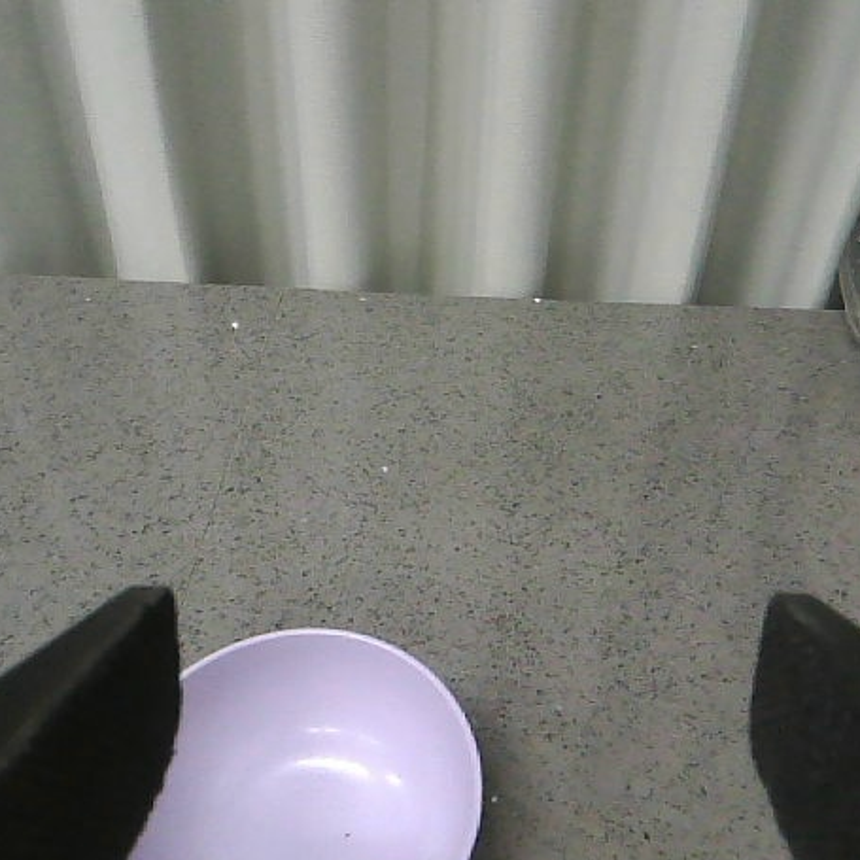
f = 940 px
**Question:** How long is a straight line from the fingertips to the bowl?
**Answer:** Roughly 0.292 m

